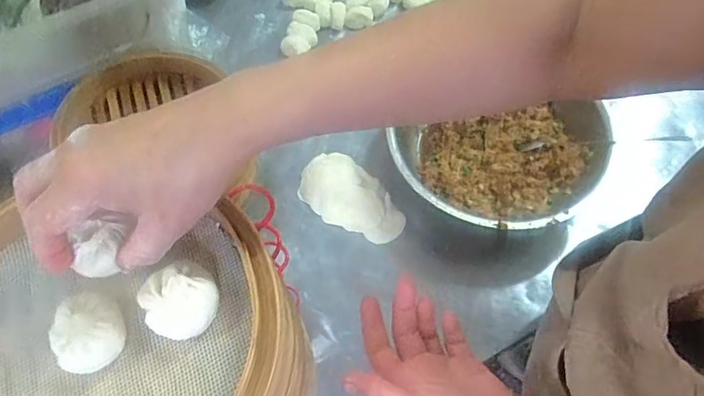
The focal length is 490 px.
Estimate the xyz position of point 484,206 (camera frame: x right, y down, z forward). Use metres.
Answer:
(0.171, 0.011, 0.625)

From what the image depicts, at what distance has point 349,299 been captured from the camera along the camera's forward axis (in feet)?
1.96

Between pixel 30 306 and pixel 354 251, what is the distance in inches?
14.60

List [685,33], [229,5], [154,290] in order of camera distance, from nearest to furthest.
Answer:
[685,33]
[154,290]
[229,5]

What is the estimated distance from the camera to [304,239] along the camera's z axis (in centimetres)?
63.3

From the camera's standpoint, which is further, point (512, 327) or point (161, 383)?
point (512, 327)

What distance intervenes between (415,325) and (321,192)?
31.9cm

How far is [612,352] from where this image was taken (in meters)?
0.27

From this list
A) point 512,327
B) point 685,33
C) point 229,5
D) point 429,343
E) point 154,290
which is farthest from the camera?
point 229,5

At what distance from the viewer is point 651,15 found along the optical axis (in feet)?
0.74

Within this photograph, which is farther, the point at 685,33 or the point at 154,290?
the point at 154,290

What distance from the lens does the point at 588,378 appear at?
0.881ft

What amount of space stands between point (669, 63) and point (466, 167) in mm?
396

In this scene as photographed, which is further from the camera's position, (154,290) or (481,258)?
(481,258)

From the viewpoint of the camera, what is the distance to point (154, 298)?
28.5 cm

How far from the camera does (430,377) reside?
344 millimetres

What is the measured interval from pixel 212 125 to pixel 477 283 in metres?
0.45

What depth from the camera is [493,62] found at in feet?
0.86

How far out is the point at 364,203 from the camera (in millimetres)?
641

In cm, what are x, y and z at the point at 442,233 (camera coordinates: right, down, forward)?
(12.0, 4.7, 64.4)

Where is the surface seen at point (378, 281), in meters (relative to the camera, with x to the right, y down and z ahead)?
(0.034, 0.104, 0.606)

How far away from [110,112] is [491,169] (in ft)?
1.59

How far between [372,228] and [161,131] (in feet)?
1.37
